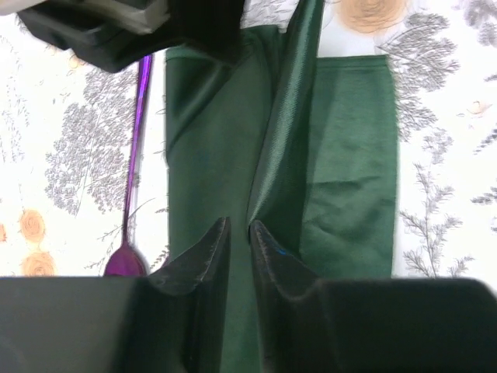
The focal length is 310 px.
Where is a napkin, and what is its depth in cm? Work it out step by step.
Pixel: (342, 155)
Opposite edges: (169, 190), (395, 182)
Size in pixels = sqrt((395 - 169)^2 + (190 - 182)^2) = 226 px
Actual size ≈ 15.1 cm
Depth = focal length * actual size / size in pixels = 310 * 15.1 / 226 = 20.7 cm
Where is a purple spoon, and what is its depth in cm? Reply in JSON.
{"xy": [134, 147], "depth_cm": 23.2}
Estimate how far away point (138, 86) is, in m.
0.229
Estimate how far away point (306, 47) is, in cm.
16.3
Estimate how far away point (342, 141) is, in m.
0.196
